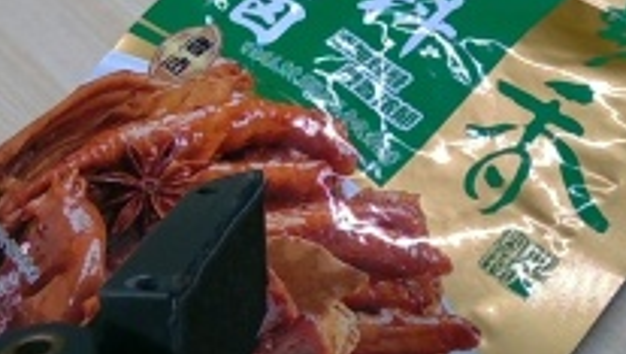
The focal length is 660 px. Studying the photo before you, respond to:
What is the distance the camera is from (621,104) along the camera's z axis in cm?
16.0

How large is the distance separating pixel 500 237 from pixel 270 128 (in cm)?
6.7

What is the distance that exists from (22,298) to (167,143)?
53 millimetres

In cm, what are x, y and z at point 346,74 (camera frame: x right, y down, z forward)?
(1.0, -2.8, 18.1)

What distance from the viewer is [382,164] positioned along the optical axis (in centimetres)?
16.6

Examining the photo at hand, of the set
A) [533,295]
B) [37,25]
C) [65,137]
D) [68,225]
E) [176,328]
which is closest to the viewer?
[176,328]

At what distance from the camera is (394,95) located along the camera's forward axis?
6.88 inches

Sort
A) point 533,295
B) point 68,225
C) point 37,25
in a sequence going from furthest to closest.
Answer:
point 37,25 → point 68,225 → point 533,295

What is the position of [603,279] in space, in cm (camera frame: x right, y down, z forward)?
(6.6, 2.3, 14.2)

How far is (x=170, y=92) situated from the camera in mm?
194

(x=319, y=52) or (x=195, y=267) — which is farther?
(x=319, y=52)

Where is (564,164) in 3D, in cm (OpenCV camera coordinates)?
(6.2, -0.3, 15.7)

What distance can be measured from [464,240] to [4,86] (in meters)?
0.160

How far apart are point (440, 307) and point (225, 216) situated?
76 mm

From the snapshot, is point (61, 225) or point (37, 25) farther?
point (37, 25)

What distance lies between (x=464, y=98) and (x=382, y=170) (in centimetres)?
3.0

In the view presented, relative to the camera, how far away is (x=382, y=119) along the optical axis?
17.2 centimetres

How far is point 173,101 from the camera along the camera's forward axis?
0.192 meters

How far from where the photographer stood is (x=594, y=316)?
0.139 m

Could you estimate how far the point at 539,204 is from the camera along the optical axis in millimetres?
154

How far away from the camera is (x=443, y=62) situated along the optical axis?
176 mm

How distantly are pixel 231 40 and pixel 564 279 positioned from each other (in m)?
0.117

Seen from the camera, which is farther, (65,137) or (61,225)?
(65,137)
